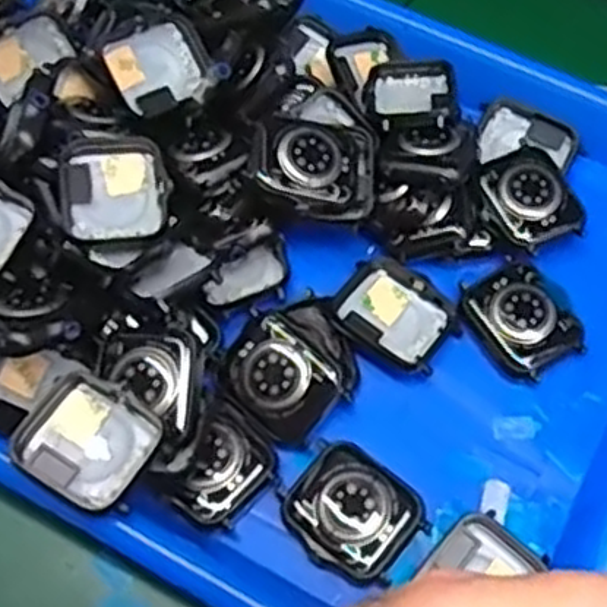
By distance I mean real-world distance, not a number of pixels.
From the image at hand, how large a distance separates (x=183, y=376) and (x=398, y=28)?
0.182 meters

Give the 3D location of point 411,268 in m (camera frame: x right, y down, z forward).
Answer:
(0.043, -0.014, 0.363)

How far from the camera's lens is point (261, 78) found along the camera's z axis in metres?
0.372

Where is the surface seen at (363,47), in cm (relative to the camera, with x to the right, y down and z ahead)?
(2.6, -11.2, 39.5)

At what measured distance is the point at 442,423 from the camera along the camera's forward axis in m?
0.345

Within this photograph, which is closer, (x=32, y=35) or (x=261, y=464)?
(x=261, y=464)

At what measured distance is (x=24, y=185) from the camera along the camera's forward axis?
354 millimetres

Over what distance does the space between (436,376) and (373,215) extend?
69mm

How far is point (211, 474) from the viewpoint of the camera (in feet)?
1.072

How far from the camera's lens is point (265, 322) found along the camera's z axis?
0.343 metres

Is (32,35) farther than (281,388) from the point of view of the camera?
Yes

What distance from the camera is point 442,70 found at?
1.267 ft

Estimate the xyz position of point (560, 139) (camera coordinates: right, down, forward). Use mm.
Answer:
(110, -70, 383)

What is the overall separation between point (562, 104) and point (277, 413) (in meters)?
0.177

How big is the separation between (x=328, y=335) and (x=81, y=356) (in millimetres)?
90

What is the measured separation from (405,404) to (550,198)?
0.328ft

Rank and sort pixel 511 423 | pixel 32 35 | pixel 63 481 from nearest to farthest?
pixel 63 481 < pixel 511 423 < pixel 32 35

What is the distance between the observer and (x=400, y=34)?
395 millimetres

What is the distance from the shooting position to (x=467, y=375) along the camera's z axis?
0.350 m

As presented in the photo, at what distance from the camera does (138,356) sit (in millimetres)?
329

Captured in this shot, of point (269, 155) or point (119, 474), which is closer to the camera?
point (119, 474)

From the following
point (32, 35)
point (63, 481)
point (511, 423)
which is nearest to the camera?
point (63, 481)

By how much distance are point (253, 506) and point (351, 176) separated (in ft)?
0.427
